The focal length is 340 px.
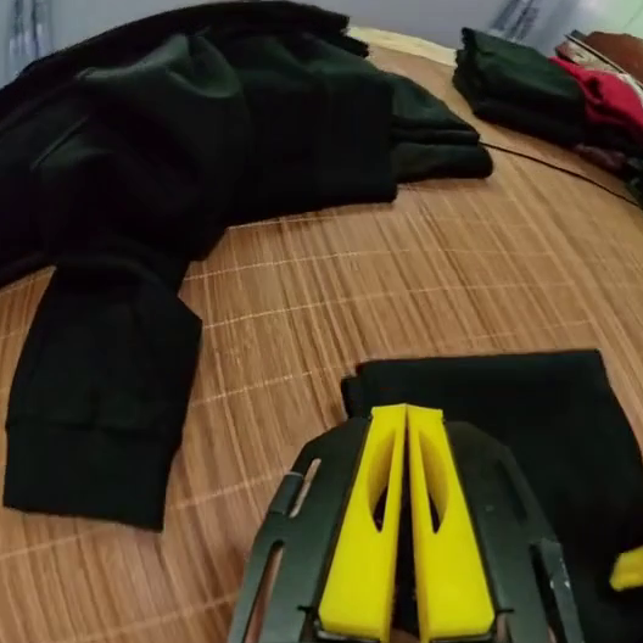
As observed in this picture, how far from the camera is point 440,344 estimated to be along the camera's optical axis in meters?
0.304

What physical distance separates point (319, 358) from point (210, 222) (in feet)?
0.524

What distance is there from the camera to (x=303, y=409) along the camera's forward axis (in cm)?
25.3

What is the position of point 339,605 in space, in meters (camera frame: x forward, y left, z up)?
(0.052, -0.001, -0.054)

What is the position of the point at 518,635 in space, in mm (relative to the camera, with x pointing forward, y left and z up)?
(38, -34, -56)

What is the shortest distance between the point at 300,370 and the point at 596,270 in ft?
1.639

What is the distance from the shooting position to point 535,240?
442 mm

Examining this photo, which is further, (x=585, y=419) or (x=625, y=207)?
(x=625, y=207)

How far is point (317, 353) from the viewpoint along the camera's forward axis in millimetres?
282

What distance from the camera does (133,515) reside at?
0.188 meters

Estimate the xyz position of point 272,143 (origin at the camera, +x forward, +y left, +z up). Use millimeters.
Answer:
(339, 56, 181)

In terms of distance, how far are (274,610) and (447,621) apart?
3.5 cm

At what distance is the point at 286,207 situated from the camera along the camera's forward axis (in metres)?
0.365

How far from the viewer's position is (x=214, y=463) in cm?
22.4

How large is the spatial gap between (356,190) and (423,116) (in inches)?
7.89

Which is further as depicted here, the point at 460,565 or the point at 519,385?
the point at 519,385

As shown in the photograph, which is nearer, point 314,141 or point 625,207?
point 314,141

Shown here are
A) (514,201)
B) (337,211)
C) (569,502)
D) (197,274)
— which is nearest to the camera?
(569,502)

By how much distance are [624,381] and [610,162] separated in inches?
35.20

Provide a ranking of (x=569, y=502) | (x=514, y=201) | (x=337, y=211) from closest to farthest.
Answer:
(x=569, y=502) < (x=337, y=211) < (x=514, y=201)

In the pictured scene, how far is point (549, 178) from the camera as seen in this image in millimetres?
596

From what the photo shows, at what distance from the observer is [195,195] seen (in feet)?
0.950

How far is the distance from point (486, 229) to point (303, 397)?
1.104 feet
